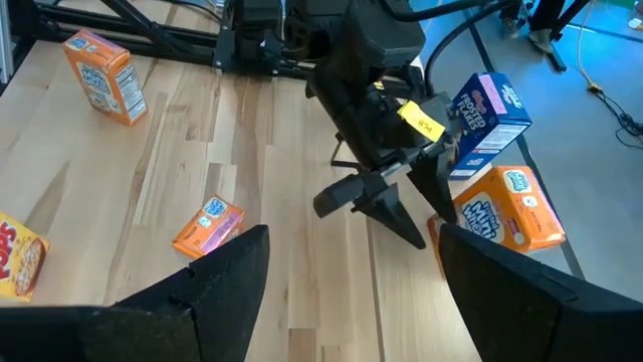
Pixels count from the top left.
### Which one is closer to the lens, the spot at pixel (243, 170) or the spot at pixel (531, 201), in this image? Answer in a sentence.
Between the spot at pixel (243, 170) and the spot at pixel (531, 201), the lens is nearest to the spot at pixel (531, 201).

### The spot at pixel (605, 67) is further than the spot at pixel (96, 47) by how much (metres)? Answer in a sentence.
From the viewpoint, the spot at pixel (605, 67) is farther than the spot at pixel (96, 47) by approximately 2.483 meters.

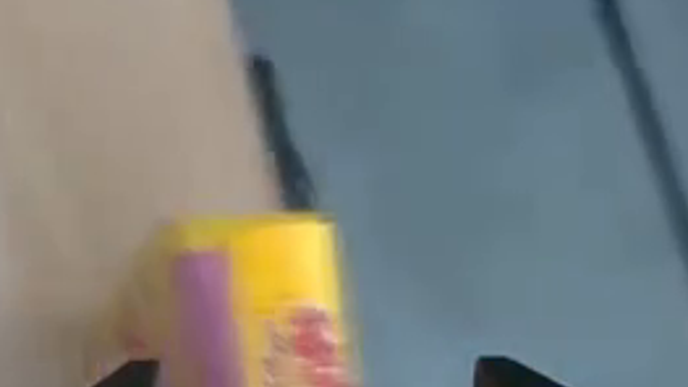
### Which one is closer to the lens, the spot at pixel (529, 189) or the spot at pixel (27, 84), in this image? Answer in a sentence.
Between the spot at pixel (529, 189) and the spot at pixel (27, 84), the lens is nearest to the spot at pixel (27, 84).

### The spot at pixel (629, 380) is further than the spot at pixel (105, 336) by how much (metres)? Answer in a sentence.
From the viewpoint, the spot at pixel (629, 380) is farther than the spot at pixel (105, 336) by approximately 1.356 meters.

